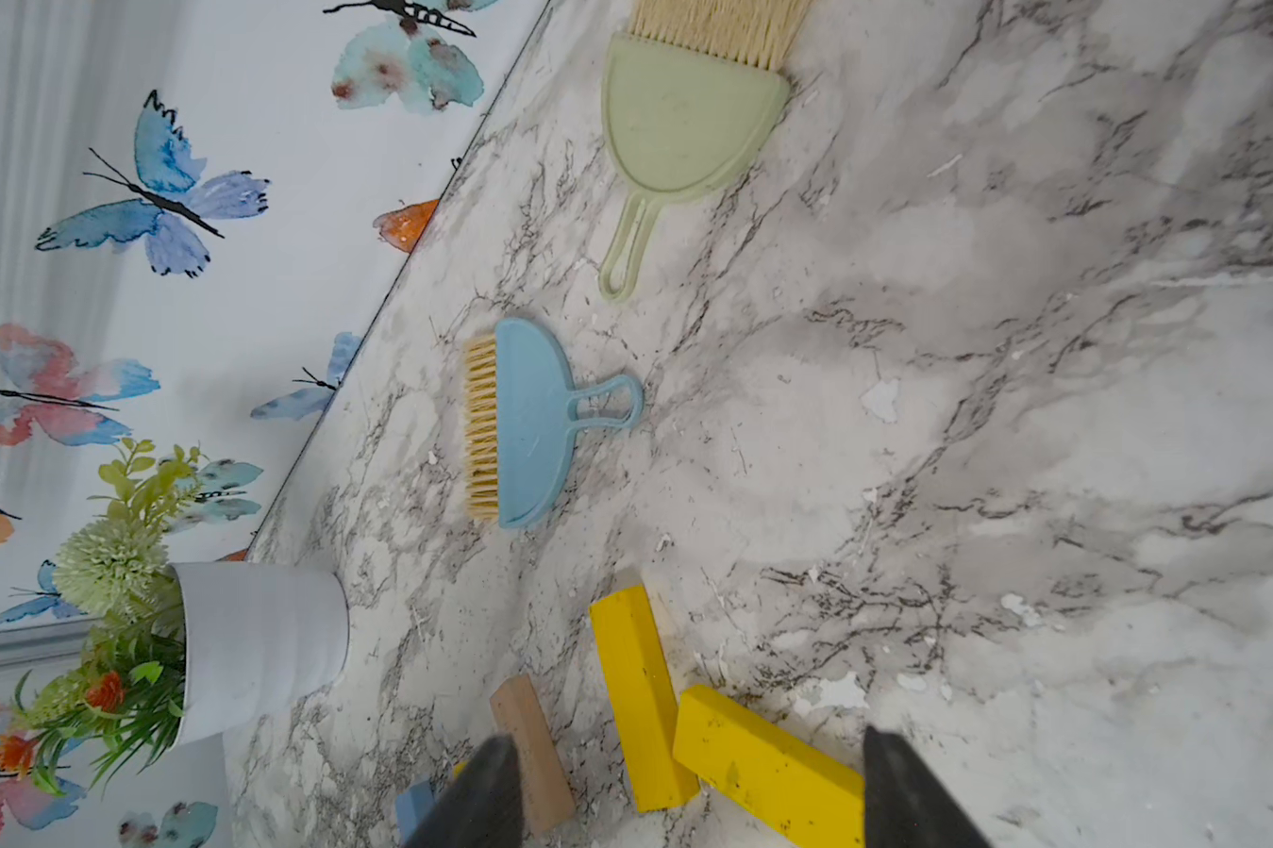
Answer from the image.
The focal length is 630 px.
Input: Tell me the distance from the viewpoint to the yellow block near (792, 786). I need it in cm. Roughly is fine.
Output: around 24 cm
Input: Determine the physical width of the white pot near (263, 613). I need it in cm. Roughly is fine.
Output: around 12 cm
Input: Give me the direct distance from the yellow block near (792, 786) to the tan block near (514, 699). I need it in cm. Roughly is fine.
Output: around 18 cm
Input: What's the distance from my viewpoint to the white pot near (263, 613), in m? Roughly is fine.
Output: around 0.48 m
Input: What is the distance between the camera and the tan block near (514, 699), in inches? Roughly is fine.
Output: around 14 in
